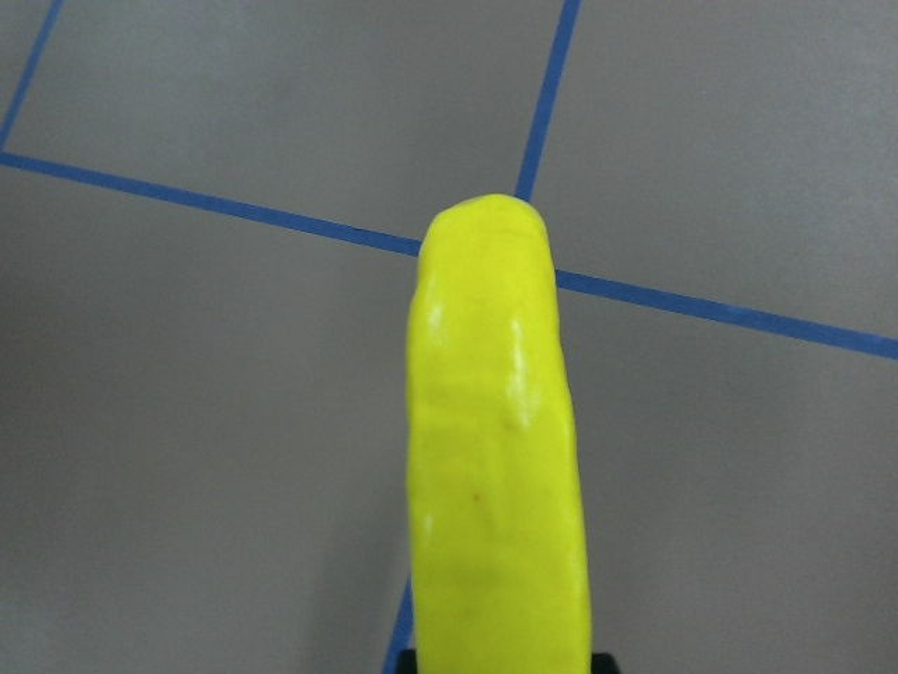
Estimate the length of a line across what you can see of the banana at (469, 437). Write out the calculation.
Actual span ≈ 3.5 cm
Endpoints: (409, 441), (574, 432)
Span in the image = √((574 - 409)² + (441 - 432)²) = 165 px
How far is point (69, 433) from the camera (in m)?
0.418
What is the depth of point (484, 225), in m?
0.152
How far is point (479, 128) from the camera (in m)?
0.396
